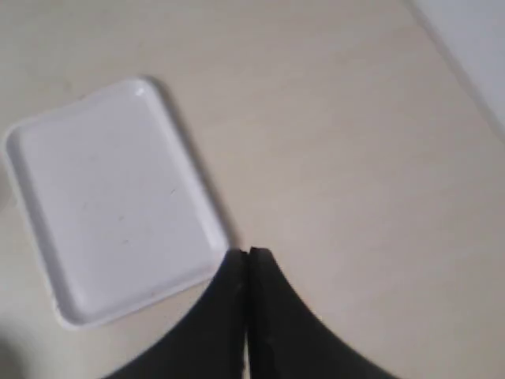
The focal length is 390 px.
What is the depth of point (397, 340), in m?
0.397
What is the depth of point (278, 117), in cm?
47.1
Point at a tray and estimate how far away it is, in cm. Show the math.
Location: (127, 230)
Edge pixels: (73, 104), (153, 302)
Size in the image = √((153 - 73)² + (302 - 104)²) = 214 px
Physical size ≈ 25.6 cm
Distance = focal length · physical size / size in the image = 390 · 25.6 / 214 = 46.7 cm
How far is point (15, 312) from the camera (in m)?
0.420
